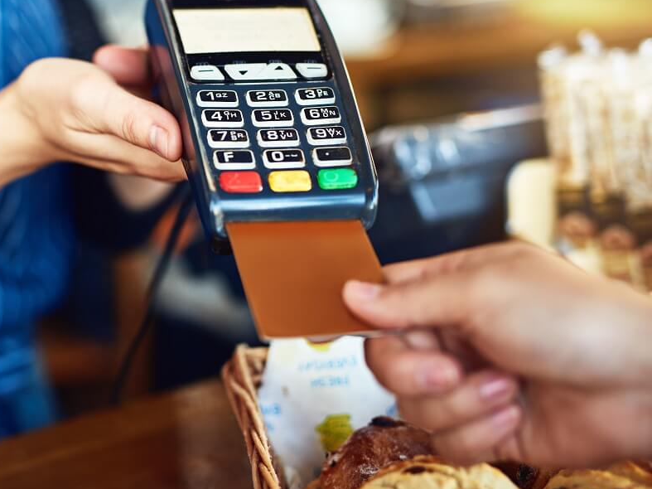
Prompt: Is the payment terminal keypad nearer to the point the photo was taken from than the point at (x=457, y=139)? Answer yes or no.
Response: Yes

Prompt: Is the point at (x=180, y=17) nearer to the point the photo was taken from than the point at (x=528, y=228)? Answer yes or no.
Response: Yes

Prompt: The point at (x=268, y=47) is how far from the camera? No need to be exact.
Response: That's 678 mm.

